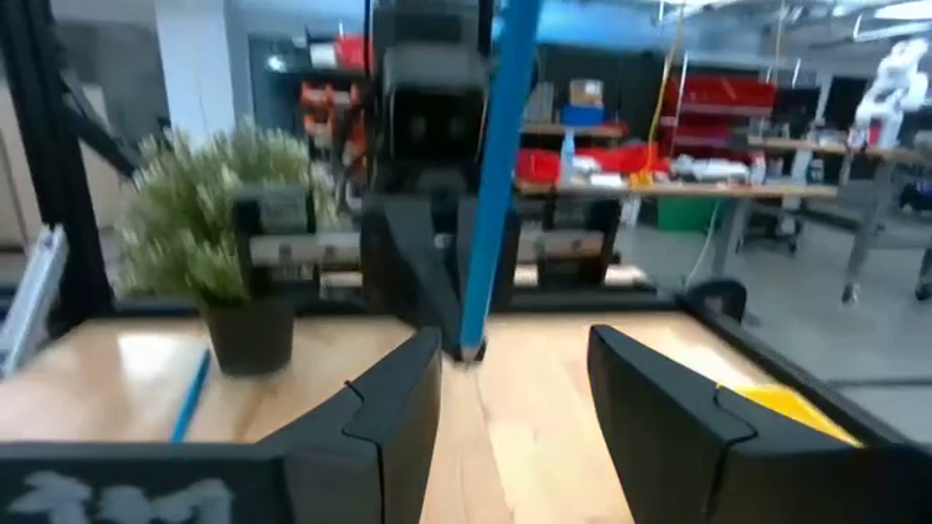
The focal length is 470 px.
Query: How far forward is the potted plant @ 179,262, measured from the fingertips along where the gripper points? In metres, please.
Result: About 0.239 metres
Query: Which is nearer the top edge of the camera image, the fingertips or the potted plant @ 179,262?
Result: The potted plant @ 179,262
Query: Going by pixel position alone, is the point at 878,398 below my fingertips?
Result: Yes
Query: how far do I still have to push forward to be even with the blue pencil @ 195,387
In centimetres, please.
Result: About 24.7 centimetres
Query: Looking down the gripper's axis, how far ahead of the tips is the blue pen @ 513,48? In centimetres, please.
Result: About 2.4 centimetres
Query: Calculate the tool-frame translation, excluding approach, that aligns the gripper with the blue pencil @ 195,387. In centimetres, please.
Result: 25.1 centimetres left and 19.0 centimetres down
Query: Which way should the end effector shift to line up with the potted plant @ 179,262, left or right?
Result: Left
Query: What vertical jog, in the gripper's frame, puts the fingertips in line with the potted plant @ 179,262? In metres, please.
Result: 0.070 metres down
